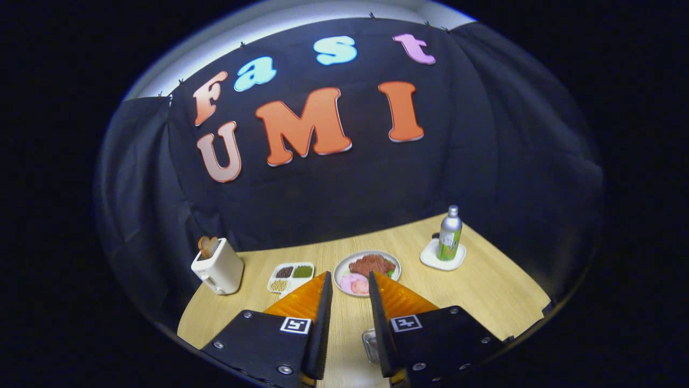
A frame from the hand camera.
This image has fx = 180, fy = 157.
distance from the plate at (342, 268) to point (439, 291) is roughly 32cm
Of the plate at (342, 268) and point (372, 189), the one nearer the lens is the plate at (342, 268).
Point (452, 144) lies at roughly 65cm from the camera.
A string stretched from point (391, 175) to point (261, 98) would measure 68cm.
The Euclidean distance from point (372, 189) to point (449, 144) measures 43cm.
